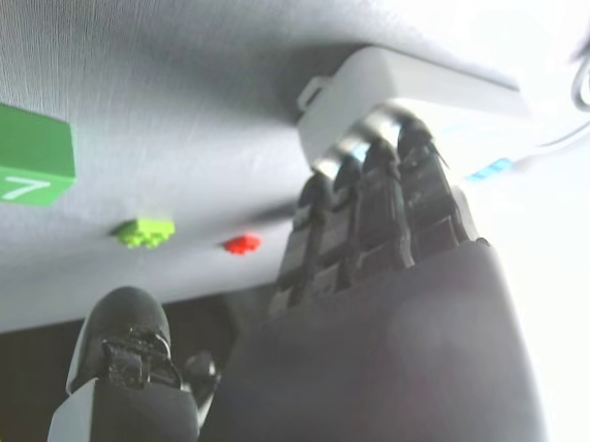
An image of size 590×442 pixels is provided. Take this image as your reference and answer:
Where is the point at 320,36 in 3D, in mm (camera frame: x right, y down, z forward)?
(15, -105, 193)

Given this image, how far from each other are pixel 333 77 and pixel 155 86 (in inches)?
4.25

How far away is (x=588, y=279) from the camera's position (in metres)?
0.596

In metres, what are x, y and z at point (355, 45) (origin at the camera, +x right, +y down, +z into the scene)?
(0.037, -0.107, 0.206)

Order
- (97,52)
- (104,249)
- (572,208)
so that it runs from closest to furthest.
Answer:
(97,52) → (104,249) → (572,208)

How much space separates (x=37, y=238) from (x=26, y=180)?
190 millimetres

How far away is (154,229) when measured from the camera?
0.352m

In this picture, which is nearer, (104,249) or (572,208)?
(104,249)

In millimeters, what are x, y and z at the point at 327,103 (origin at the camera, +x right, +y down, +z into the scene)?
(21, -76, 220)

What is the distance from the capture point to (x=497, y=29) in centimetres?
23.0

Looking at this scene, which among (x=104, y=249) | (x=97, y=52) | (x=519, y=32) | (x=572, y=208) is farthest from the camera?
(x=572, y=208)

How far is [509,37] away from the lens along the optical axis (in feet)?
0.793

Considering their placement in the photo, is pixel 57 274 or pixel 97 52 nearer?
pixel 97 52

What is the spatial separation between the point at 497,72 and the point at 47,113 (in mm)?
327

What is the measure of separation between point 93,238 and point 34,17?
0.264 metres

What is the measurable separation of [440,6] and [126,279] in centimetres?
53.6

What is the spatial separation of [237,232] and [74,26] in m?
0.350

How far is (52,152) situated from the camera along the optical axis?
0.179m

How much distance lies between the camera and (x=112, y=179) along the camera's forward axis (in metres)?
0.266

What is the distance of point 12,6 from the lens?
134 millimetres

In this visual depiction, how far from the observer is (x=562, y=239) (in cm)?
62.3

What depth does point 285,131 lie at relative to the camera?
27.2cm
